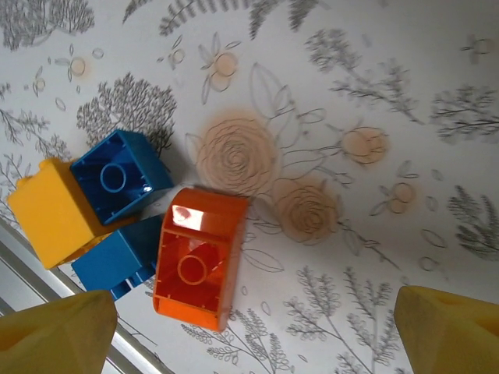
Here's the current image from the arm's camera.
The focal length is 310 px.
### Looking from the camera, where would a wedge on the yellow brick at x=50, y=212 stop it from drifting sideways into the orange brick at x=194, y=256, right or left?
Right

### If the image were flipped only top to bottom, which side of the grey strip at x=32, y=269 would the orange brick at x=194, y=256 be on, right or left?
Right

### If the picture were mirrored vertically, on which side of the blue brick at x=123, y=181 would the grey strip at x=32, y=269 show up, left or right?
Left

### Taking the top-left corner as the origin, which would have the maximum y pixel coordinate, the orange brick at x=194, y=256 or the blue brick at x=123, y=181?
The orange brick

### Sweeping your eyes across from the left edge, would the yellow brick at x=50, y=212 be seen before or after the midpoint?
Before

### If you index the photo as a matrix with rows counted from the top, does the yellow brick at x=50, y=212 sit in an earlier row than the grey strip at x=32, y=269?
Yes

